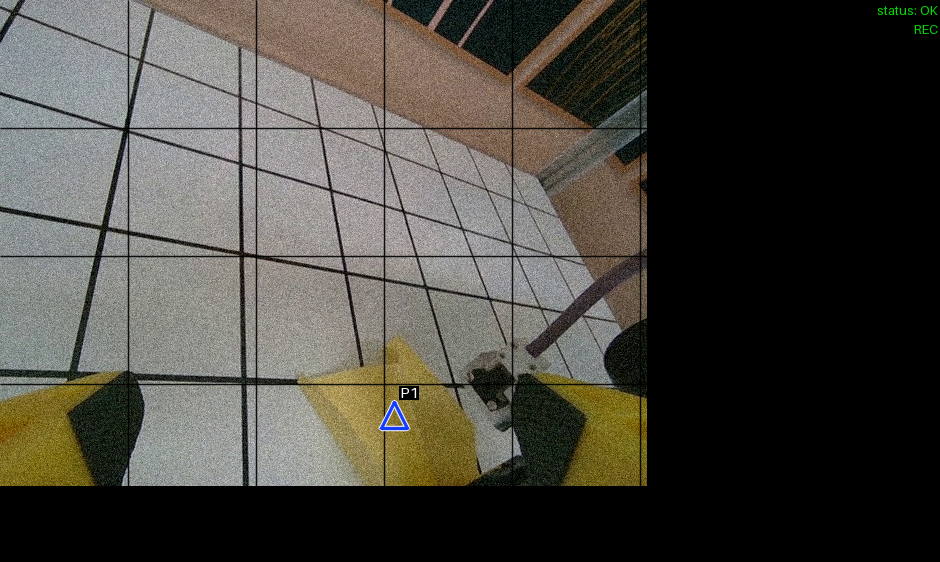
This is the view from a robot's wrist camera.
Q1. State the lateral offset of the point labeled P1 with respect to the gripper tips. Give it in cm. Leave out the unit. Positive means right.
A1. 5.4

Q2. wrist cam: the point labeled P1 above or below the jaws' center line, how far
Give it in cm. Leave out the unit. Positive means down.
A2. 18.0

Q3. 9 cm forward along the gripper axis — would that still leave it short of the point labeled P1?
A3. Yep.

